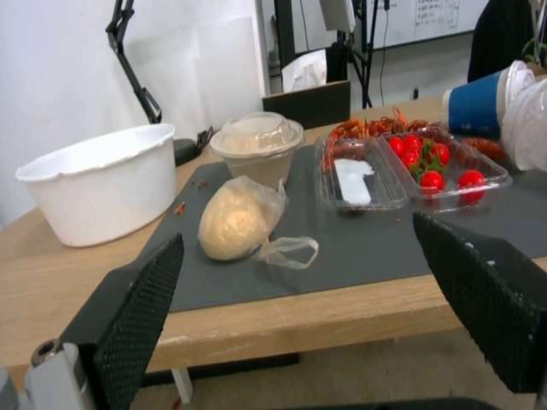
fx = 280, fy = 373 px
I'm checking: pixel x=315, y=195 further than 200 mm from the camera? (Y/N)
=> Y
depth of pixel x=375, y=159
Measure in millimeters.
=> 418 mm
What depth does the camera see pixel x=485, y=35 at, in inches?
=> 62.3 in
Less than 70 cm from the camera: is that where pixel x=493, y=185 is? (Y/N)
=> Y
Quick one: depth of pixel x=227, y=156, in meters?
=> 0.391 m
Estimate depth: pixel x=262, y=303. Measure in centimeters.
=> 25.5 cm
